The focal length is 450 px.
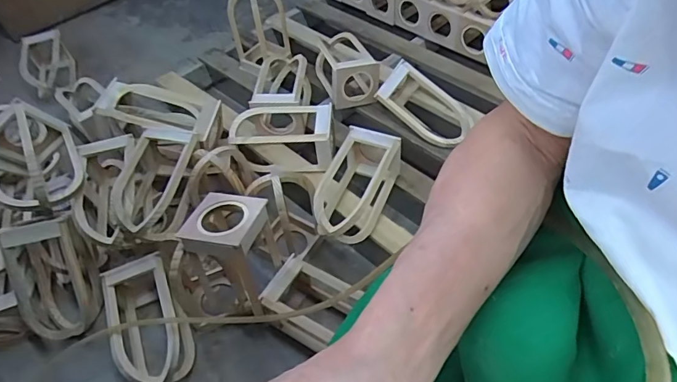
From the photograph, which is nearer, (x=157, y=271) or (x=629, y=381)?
(x=629, y=381)

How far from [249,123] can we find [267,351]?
55.8cm

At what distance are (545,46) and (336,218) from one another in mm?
807

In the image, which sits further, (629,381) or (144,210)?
(144,210)

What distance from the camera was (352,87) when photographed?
4.258 ft

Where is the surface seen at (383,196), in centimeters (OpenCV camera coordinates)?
(10.7, 1.3, 105.8)

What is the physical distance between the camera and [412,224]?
113.2cm

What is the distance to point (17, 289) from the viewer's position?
986 mm

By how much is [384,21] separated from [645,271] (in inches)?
54.42

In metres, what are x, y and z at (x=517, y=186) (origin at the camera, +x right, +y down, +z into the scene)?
(0.117, -0.003, 0.292)

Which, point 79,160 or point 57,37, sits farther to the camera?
point 57,37

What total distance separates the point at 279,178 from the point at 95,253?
0.469 m

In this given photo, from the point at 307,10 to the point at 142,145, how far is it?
0.853m

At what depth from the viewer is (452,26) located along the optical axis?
1358mm

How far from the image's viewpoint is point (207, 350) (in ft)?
3.231

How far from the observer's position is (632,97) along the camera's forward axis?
0.209 m

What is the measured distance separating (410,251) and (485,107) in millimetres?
1022

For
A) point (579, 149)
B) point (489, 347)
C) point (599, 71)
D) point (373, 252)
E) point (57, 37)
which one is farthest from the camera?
point (57, 37)

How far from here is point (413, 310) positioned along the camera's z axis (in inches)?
9.04

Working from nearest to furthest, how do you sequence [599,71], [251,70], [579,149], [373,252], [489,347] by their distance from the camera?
[599,71], [579,149], [489,347], [373,252], [251,70]

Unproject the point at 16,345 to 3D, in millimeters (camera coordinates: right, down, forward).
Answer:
(-692, 333, 1017)

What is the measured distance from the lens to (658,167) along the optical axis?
212 millimetres

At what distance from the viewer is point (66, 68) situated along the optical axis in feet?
6.046
